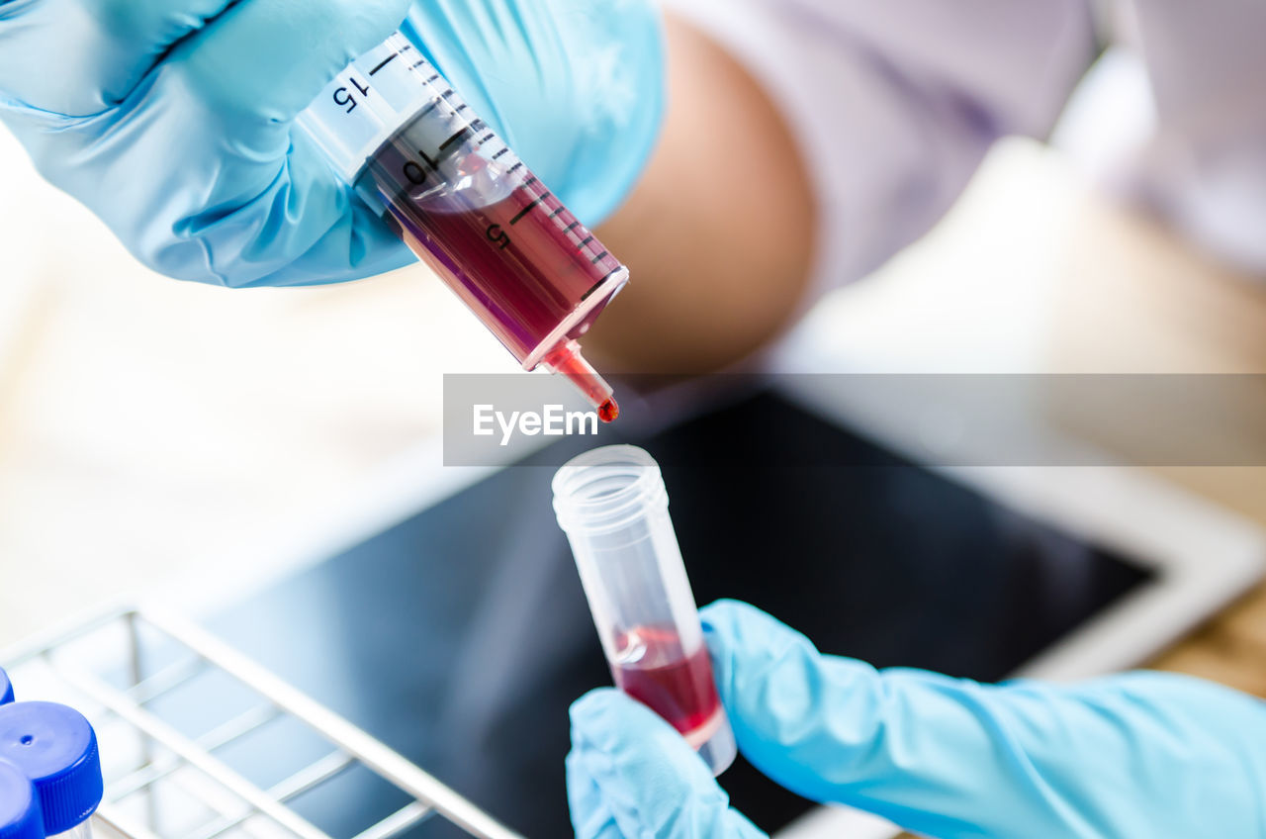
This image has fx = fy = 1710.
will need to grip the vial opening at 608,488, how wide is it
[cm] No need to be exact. Roughly 2 centimetres
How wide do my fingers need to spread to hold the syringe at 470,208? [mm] Roughly 21 millimetres
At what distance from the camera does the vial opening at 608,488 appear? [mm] Roughly 280 millimetres
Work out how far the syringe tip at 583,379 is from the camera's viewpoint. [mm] Roughly 262 millimetres
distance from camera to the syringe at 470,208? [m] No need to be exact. Roughly 0.26 metres
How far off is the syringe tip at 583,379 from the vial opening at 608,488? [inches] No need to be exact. Roughly 1 inch
